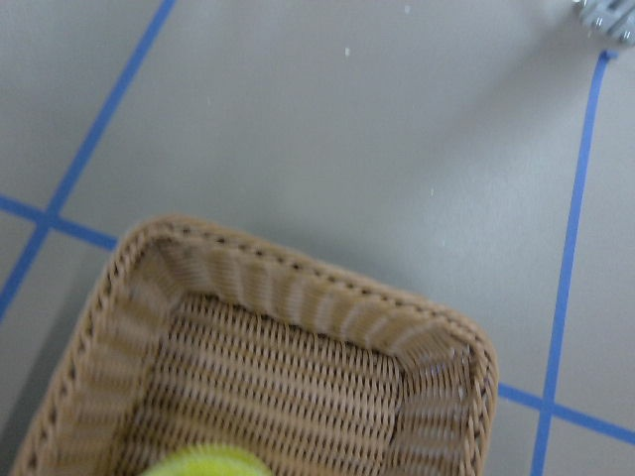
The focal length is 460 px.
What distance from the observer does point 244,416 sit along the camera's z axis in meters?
0.310

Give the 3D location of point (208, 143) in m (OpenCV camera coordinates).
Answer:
(-0.088, -0.078, 0.371)

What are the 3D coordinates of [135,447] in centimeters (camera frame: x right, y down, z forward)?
(-11.7, 13.4, 29.6)

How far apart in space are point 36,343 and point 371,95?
0.324 m

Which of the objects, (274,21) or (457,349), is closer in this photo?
(457,349)

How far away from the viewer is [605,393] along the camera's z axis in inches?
14.56

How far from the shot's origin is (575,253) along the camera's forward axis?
39.9cm

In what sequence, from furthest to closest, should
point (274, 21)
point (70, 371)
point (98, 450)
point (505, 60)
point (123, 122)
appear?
point (505, 60) → point (274, 21) → point (123, 122) → point (98, 450) → point (70, 371)

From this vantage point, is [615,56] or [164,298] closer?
[164,298]

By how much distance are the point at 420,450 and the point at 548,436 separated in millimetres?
124

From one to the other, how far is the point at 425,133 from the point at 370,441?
25.6cm

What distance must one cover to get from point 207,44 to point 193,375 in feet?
0.893

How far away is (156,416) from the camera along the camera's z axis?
0.990 ft

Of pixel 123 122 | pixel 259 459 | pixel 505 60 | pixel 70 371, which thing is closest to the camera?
pixel 70 371

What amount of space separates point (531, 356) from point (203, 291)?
0.856 feet

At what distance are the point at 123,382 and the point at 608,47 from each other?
0.537m

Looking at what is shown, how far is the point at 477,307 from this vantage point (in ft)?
1.218

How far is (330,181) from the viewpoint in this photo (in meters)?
0.380

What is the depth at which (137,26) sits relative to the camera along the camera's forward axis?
38.7cm

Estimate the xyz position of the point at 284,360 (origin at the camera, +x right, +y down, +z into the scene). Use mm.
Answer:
(-23, 85, 325)

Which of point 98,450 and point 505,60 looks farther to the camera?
point 505,60

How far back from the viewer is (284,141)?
382mm

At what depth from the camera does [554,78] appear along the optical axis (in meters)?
0.445
